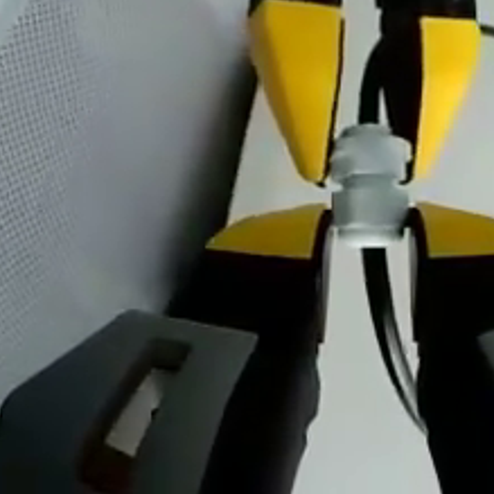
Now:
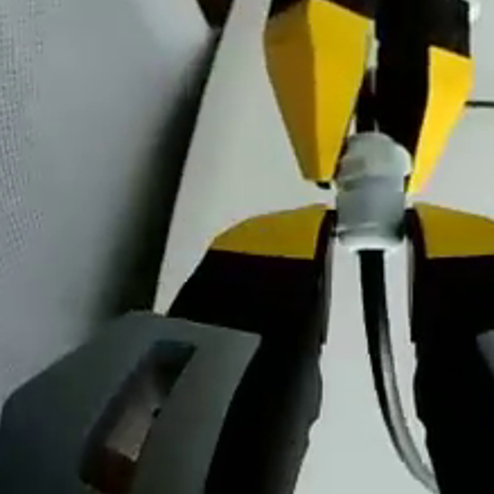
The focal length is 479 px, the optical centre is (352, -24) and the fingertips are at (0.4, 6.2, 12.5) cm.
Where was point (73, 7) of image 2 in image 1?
out of view
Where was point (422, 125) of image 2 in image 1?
[421, 110]
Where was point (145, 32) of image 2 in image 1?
[195, 0]
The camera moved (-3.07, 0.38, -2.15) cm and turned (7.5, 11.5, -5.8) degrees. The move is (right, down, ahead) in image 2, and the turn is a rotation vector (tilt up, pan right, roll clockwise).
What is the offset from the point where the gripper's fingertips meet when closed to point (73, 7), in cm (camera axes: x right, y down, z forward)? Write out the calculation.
Same point in image 1: out of view, so can't triangulate
Estimated depth ≈ 25.5 cm
Right of the camera ≈ -16.9 cm
Down from the camera ≈ 1.9 cm
From the fingertips = (right, down, depth) - fingertips = (-16.9, 1.9, 25.5) - (0.4, 6.2, 12.5) = (-17.3, -4.3, 13.0) cm
Between the fingers? no
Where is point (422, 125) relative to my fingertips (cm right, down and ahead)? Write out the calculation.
Same point in image 1: (421, 110)
Lens distortion: small
Without the rotation = (421, 110) rotated by (-7.5, -11.5, 5.8) degrees = (308, 181)
Shift in x = 308 - 422 = -114 px
Pixels from centre = 308 - 352 = -44 px
Depth = (focal length * move right - pixels from centre * move ahead) / shift = (479 * (-3.07) - (-44) * (-2.15)) / (-114) = (-1470.53 - 94.6) / (-114) = -1565.13 / (-114) = 13.7 cm
Right of the camera ≈ 2.1 cm
Down from the camera ≈ 4.4 cm
From the fingertips = (right, down, depth) - fingertips = (2.1, 4.4, 13.7) - (0.4, 6.2, 12.5) = (1.7, -1.8, 1.2) cm
Between the fingers? maybe
